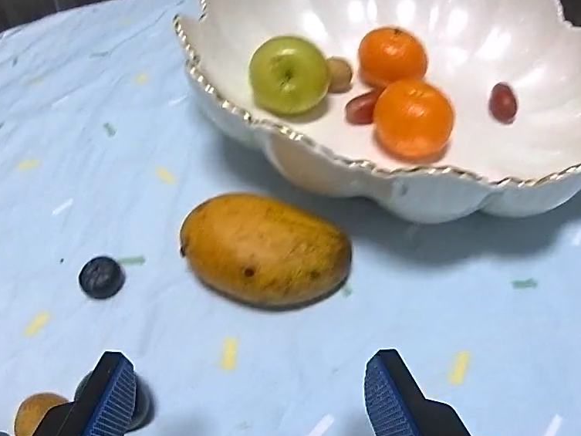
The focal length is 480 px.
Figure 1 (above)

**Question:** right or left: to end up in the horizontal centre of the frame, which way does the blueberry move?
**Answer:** Right

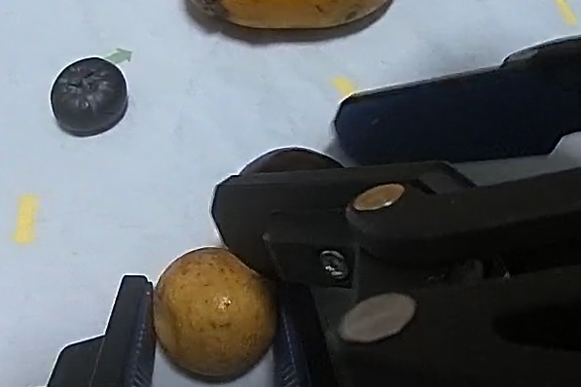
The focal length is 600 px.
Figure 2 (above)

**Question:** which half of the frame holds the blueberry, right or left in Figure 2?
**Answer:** Left

